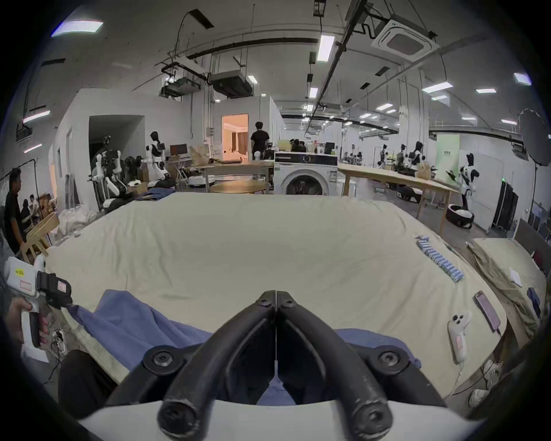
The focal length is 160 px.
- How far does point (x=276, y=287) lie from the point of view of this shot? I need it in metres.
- About 0.349 m
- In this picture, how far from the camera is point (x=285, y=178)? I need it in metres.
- About 1.456 m
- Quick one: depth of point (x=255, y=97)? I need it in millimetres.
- About 5021 mm
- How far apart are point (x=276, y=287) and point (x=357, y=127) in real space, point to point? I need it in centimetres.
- About 823.5 cm
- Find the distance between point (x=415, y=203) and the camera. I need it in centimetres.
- About 297.6 cm
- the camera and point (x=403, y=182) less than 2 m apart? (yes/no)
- Yes
